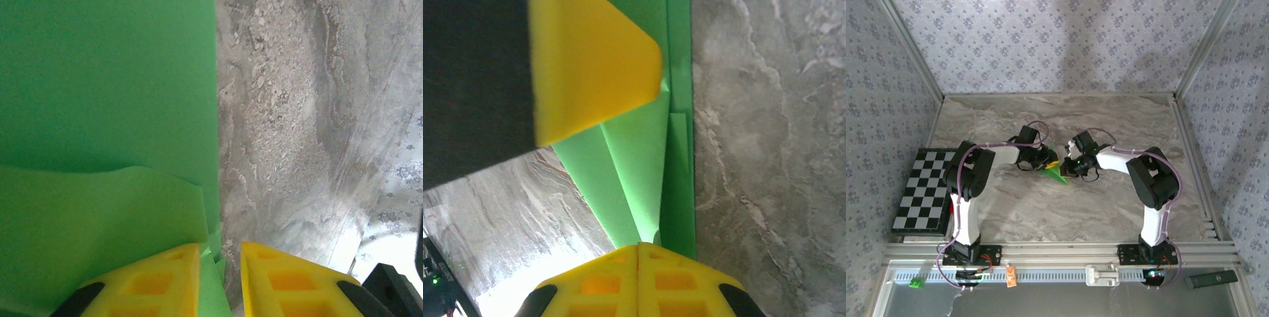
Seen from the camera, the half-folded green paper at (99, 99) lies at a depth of 0.052 metres.
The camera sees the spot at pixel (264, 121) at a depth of 0.102 metres.
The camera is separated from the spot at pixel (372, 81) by 0.199 metres.
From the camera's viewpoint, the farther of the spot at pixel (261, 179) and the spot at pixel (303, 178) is the spot at pixel (303, 178).
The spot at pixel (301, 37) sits 0.101 metres from the camera.
